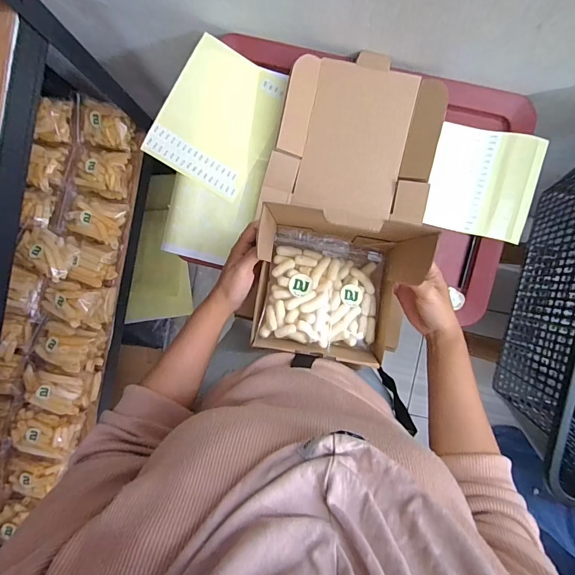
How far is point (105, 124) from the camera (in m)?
0.714
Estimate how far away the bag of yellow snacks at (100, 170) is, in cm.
75.6
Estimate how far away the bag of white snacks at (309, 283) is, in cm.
46.6
